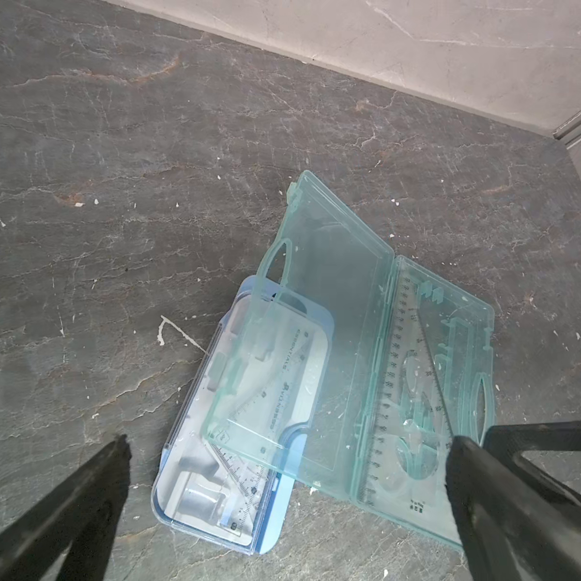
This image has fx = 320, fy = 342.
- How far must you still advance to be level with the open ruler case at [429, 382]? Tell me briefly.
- Roughly 8.3 inches ahead of the tips.
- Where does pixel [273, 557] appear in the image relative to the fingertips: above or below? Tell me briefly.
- In the image, pixel [273, 557] is below the fingertips.
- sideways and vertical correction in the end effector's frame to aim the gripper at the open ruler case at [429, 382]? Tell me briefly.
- Move the gripper 6.1 inches right and 6.8 inches down.
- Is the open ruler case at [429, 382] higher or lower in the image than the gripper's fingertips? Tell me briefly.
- The open ruler case at [429, 382] is higher in the image.
